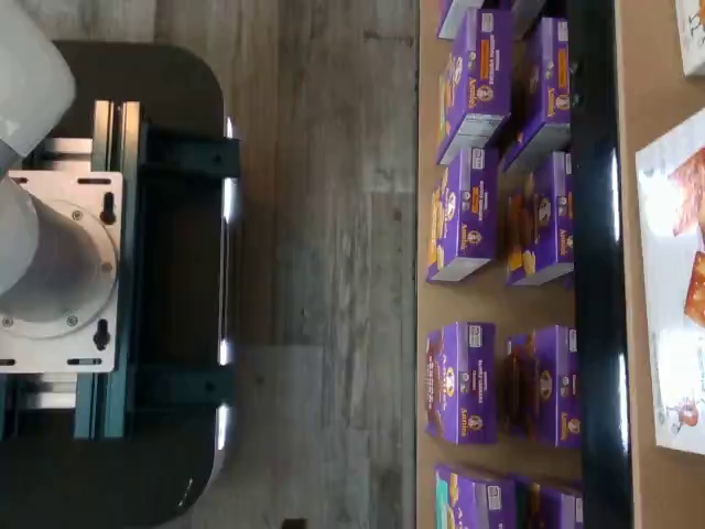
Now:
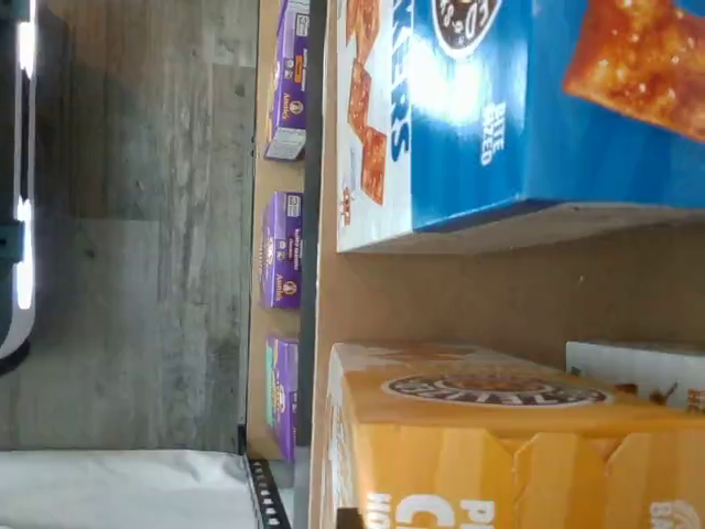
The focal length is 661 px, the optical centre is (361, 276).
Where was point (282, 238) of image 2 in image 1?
[465, 370]
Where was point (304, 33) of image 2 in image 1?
[480, 166]
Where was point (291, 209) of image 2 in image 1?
[473, 340]
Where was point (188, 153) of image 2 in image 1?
[350, 279]
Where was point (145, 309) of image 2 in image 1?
[310, 435]
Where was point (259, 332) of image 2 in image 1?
[426, 461]
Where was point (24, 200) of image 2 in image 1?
[222, 340]
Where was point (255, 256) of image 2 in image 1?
[420, 381]
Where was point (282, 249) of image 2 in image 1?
[465, 382]
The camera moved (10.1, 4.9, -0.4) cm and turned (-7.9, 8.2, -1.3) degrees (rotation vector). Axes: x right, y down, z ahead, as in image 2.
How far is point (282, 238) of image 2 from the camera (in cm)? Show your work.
Match in image 1: (465, 370)
Lens distortion: small
Without the rotation = (465, 370) rotated by (7.9, -8.2, 1.3) degrees = (368, 279)
Disparity in x = 368 - 282 = 86 px
Pixels from centre = 368 - 361 = 7 px
Depth = (focal length * move right - pixels from centre * move ahead) / disparity = (661 * 10.1 - 7 * (-0.4)) / 86 = (6676.1 - (-2.8)) / 86 = 6678.9 / 86 = 77.7 cm
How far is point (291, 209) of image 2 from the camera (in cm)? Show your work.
Match in image 1: (473, 340)
Lens distortion: small
Without the rotation = (473, 340) rotated by (7.9, -8.2, 1.3) degrees = (377, 250)
Disparity in x = 377 - 291 = 86 px
Pixels from centre = 377 - 361 = 16 px
Depth = (focal length * move right - pixels from centre * move ahead) / disparity = (661 * 10.1 - 16 * (-0.4)) / 86 = (6676.1 - (-6.4)) / 86 = 6682.5 / 86 = 77.7 cm
